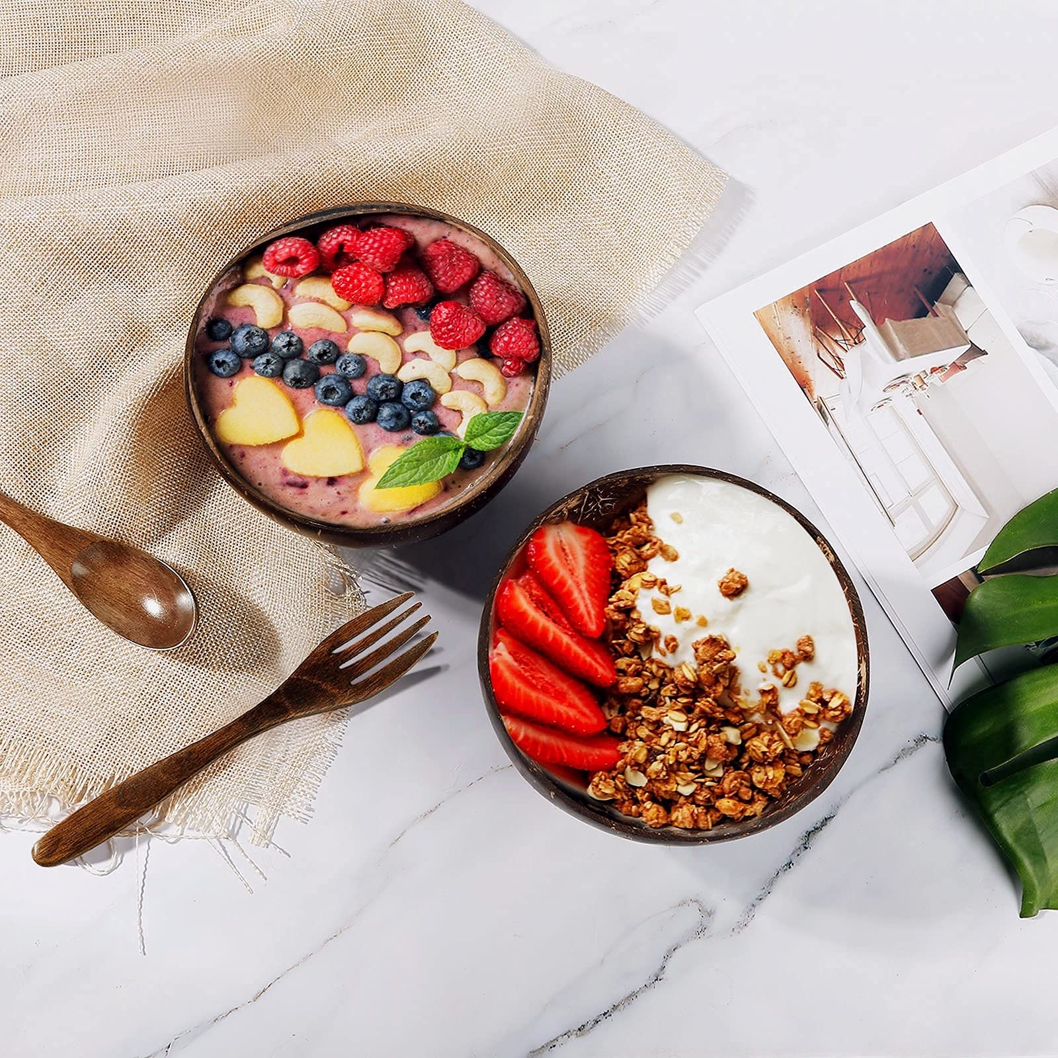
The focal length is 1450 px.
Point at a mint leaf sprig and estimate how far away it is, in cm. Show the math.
Position in the image: (449, 449)
Endpoints: (375, 487), (523, 414)
Apparent size = √((523 - 375)² + (487 - 414)²) = 165 px
True size ≈ 5.8 cm
Distance = focal length · true size / apparent size = 1450 · 5.8 / 165 = 51.0 cm
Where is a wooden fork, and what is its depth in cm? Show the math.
Position in the image: (264, 715)
Endpoints: (36, 858), (426, 617)
Apparent size = √((426 - 36)² + (858 - 617)²) = 458 px
True size ≈ 17.2 cm
Distance = focal length · true size / apparent size = 1450 · 17.2 / 458 = 54.5 cm
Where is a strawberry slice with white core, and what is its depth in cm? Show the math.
Position in the image: (563, 746)
Endpoints: (507, 732), (620, 759)
Apparent size = √((620 - 507)² + (759 - 732)²) = 116 px
True size ≈ 4.1 cm
Distance = focal length · true size / apparent size = 1450 · 4.1 / 116 = 51.2 cm
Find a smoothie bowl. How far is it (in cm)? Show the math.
Position in the image: (675, 656)
Endpoints: (497, 580), (856, 735)
Apparent size = √((856 - 497)² + (735 - 580)²) = 391 px
True size ≈ 13.9 cm
Distance = focal length · true size / apparent size = 1450 · 13.9 / 391 = 51.5 cm
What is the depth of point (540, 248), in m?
0.596
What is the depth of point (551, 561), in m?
0.525
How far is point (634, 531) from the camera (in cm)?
53.3
